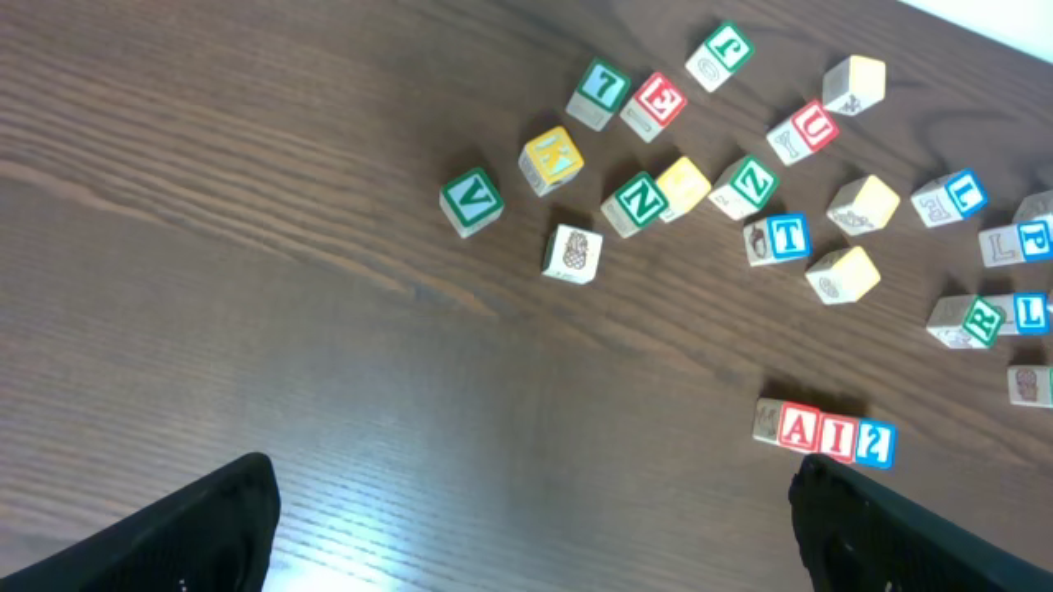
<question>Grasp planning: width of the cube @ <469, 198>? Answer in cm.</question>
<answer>3.4</answer>
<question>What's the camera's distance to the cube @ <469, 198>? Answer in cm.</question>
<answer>33.5</answer>
